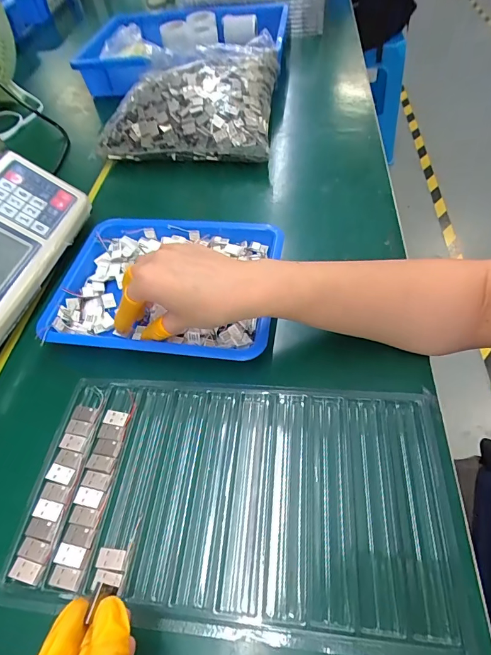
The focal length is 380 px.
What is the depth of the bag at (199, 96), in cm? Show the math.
Edges: (102, 128), (269, 128)
Real size ≈ 23.9 cm
Size in the image = 269 - 102 = 167 px
Depth = focal length · real size / size in the image = 380 · 23.9 / 167 = 54.4 cm
